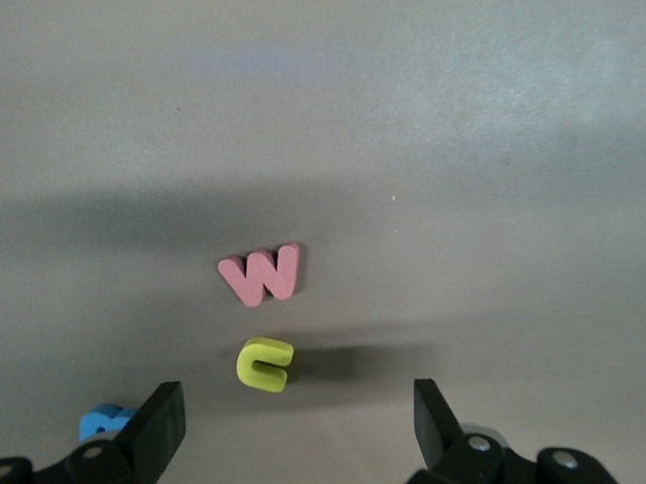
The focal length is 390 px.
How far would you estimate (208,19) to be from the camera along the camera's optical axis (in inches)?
6.30

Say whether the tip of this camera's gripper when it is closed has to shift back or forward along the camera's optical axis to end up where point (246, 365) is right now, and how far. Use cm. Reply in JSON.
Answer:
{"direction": "forward", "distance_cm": 2.1}

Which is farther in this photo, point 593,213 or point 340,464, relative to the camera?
point 340,464

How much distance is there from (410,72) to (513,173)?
6.2 centimetres

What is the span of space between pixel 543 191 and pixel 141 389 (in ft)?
0.704

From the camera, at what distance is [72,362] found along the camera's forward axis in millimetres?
197

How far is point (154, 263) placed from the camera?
0.184 metres

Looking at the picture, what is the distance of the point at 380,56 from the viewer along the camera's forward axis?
160 millimetres

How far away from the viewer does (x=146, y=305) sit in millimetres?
189

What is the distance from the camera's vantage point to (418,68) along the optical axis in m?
0.160

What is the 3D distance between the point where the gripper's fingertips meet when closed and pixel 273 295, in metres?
0.040

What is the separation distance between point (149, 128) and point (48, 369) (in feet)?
0.444

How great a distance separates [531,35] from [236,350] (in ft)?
0.621

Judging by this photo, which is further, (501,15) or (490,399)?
(490,399)

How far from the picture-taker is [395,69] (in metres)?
0.161

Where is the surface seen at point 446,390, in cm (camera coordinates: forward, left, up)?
(19.0, -5.9, -7.2)

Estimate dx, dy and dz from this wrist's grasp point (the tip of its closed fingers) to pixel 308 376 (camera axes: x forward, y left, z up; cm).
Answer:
(2.8, -0.2, -0.6)

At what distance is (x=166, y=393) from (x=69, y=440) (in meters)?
0.121

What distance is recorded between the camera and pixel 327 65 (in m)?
0.162

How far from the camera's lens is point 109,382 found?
199 mm

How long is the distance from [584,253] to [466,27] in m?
0.110

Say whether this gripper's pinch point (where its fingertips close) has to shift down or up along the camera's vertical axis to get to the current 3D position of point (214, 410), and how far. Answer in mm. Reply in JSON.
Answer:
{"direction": "down", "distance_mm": 26}

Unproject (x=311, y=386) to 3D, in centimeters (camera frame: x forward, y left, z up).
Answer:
(19.3, 0.7, -7.1)

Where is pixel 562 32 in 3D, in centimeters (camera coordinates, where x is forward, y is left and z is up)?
(15.5, -9.5, 8.5)

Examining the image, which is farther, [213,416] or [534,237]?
[213,416]
